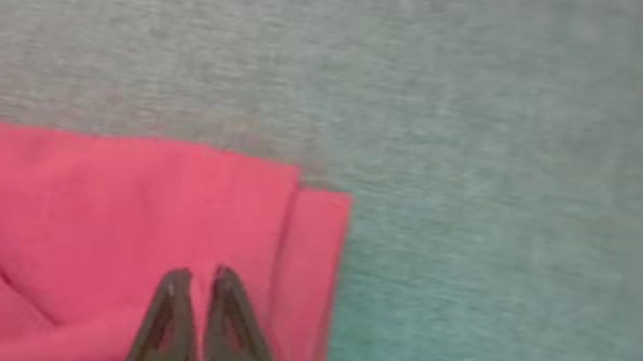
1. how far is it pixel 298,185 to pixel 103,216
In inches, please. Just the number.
1.8
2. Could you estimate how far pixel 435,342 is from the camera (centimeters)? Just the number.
12.6
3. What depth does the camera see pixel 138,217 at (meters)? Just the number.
0.114
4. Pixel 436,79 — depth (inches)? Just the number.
5.3
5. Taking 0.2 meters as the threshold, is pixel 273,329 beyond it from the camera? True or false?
false
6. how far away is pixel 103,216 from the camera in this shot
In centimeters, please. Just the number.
11.3
